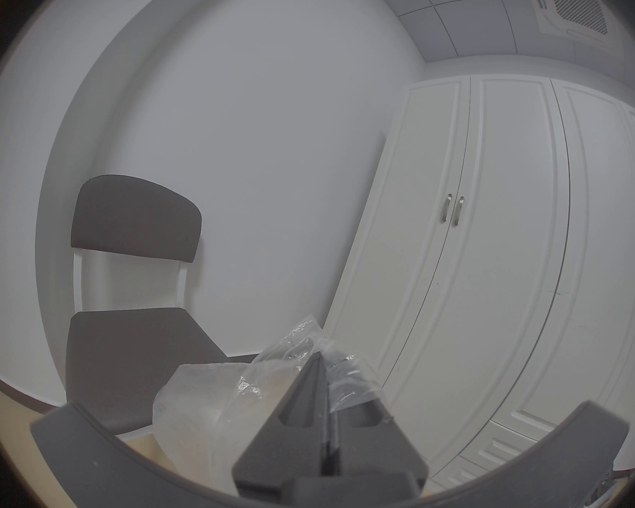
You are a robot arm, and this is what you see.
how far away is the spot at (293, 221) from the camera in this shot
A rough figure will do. Around 35 inches.
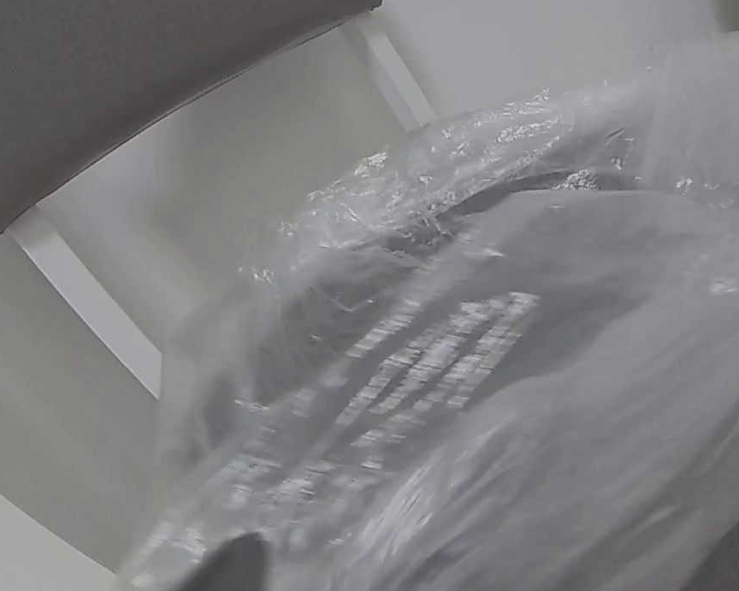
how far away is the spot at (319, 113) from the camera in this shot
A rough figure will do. Around 19 inches.
